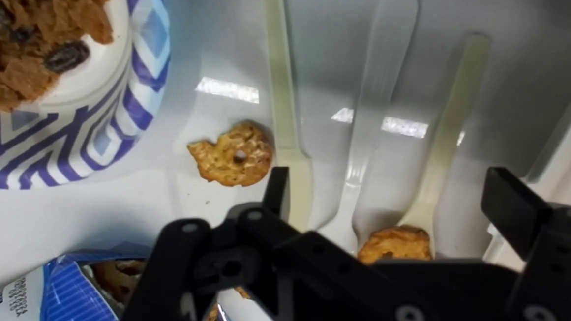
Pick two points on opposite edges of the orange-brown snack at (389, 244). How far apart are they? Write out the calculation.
True size ≈ 3.6 cm
Edge pixels: (363, 246), (429, 242)
Size in pixels = √((429 − 363)² + (246 − 242)²) = 66 px
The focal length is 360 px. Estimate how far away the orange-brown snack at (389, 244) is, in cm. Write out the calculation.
Distance from the camera = focal length × true size ÷ size in pixels = 360 × 3.6 ÷ 66 = 19.6 cm
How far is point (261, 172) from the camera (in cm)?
18.3
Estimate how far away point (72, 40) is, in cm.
15.6
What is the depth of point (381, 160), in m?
0.18
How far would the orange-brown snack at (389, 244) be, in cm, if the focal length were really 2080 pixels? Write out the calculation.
Distance from the camera = focal length × true size ÷ size in pixels = 2080 × 3.6 ÷ 66 = 113.5 cm
